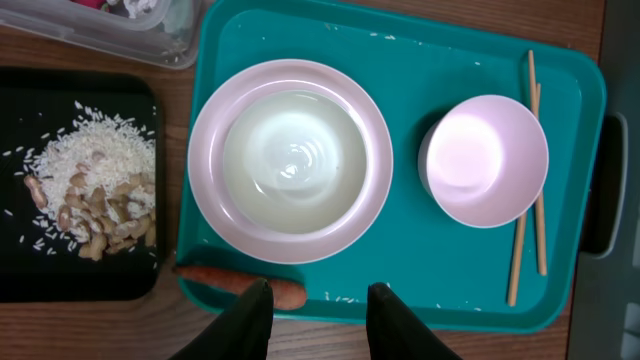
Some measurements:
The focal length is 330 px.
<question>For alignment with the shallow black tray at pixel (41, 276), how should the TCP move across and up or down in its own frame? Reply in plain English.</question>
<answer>The gripper should go 25.7cm to the left and 13.7cm down.</answer>
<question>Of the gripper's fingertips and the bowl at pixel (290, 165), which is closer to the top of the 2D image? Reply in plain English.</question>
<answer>The bowl at pixel (290, 165) is nearer the top of the 2D image than the gripper's fingertips.</answer>
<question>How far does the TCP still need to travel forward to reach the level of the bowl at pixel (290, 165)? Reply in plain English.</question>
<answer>Roughly 21.2cm.</answer>
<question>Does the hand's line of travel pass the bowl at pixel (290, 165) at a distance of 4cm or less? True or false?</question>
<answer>false</answer>
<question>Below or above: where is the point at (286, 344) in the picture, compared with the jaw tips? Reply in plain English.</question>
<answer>The point at (286, 344) appears below the jaw tips in the picture.</answer>
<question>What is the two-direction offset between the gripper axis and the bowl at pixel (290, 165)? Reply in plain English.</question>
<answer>The in-plane displacement from the gripper axis to the bowl at pixel (290, 165) amounts to 2.9cm to the left and 5.0cm down.</answer>
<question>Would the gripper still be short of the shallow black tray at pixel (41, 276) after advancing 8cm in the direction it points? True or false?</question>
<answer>true</answer>
